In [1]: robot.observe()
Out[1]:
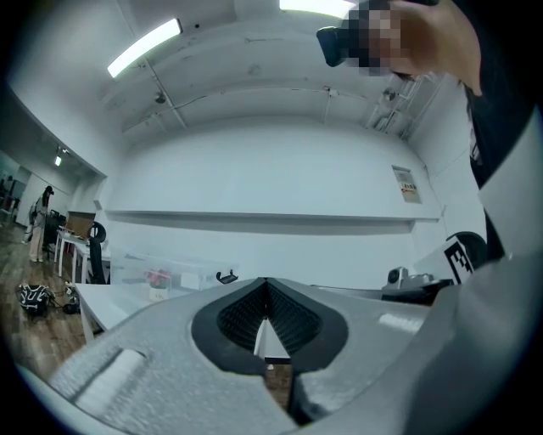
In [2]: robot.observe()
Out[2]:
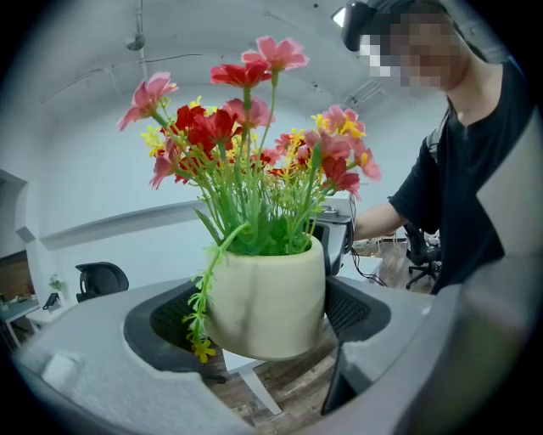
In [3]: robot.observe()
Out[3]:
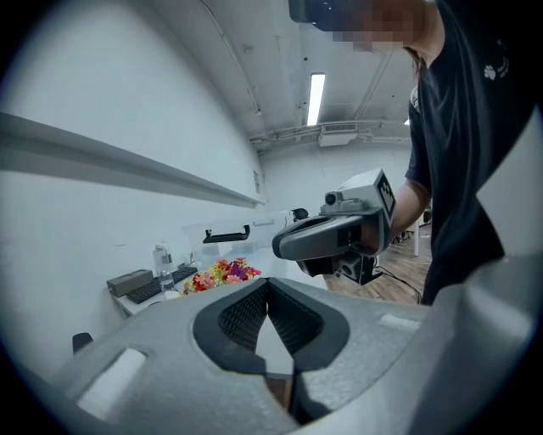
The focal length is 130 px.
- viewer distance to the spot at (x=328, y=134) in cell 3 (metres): 2.7
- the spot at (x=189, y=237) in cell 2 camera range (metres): 1.1
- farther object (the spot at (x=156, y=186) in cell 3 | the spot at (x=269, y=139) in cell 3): spot at (x=269, y=139) in cell 3
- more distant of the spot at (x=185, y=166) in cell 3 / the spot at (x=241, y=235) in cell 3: spot at (x=185, y=166) in cell 3
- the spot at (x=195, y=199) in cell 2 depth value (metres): 1.1
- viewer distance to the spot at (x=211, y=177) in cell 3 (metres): 1.3
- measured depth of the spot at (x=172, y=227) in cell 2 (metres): 1.1
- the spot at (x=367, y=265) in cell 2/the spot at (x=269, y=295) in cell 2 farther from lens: spot at (x=367, y=265) in cell 2
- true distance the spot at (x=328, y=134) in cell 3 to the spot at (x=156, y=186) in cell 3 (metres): 3.5
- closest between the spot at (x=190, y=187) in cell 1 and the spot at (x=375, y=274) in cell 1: spot at (x=375, y=274) in cell 1
